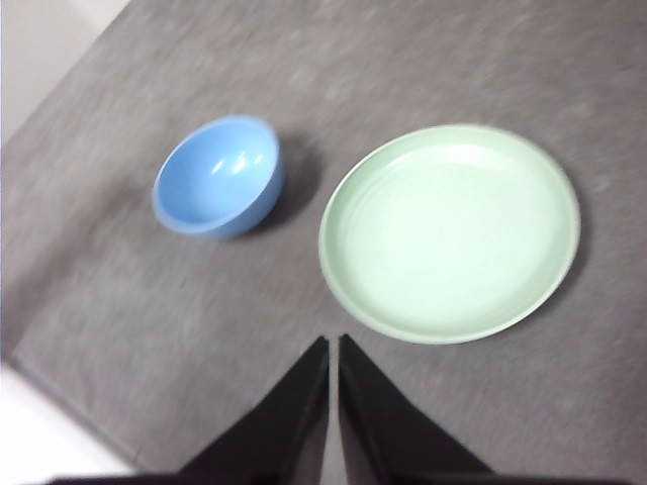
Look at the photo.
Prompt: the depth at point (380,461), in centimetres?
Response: 6.9 centimetres

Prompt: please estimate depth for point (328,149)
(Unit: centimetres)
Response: 48.3 centimetres

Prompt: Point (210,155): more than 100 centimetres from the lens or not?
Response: no

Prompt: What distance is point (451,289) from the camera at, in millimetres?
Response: 359 millimetres

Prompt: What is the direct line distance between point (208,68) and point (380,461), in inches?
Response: 25.7 inches

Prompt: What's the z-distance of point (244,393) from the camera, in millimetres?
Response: 379 millimetres

